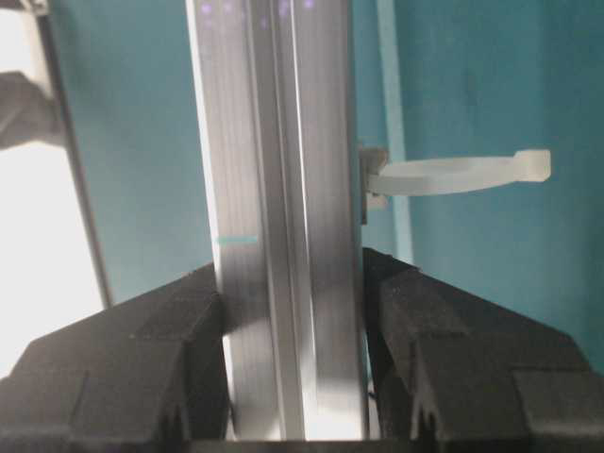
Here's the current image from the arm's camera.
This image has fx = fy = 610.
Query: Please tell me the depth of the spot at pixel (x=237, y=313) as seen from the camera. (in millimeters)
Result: 124
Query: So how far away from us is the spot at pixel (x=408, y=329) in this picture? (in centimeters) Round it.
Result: 10
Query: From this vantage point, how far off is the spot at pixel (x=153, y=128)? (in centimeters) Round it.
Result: 52
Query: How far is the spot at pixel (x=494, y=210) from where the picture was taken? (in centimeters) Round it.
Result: 50
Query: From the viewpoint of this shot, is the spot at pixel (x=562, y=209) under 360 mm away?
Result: No
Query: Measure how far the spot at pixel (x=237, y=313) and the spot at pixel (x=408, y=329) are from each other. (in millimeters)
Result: 40
